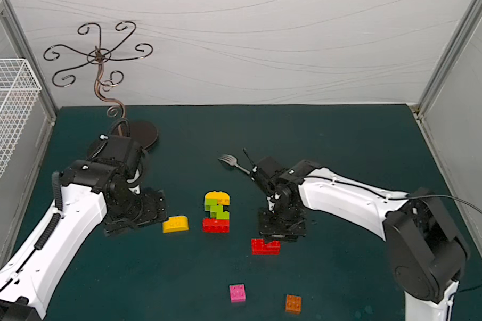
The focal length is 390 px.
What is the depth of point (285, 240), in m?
0.836
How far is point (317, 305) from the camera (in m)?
0.853
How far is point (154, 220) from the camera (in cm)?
72.5
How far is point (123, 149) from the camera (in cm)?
65.9
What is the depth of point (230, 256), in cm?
94.5
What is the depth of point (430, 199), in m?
0.534
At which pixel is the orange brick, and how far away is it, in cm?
(293, 302), 84.1 cm
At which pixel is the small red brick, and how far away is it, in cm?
(211, 225), 95.9 cm
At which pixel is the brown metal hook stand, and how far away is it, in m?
(145, 134), 1.141 m
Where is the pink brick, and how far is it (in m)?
(238, 293), 0.857 m
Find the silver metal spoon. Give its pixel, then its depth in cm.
(230, 160), 110.2 cm
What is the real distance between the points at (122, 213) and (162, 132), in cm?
49.8
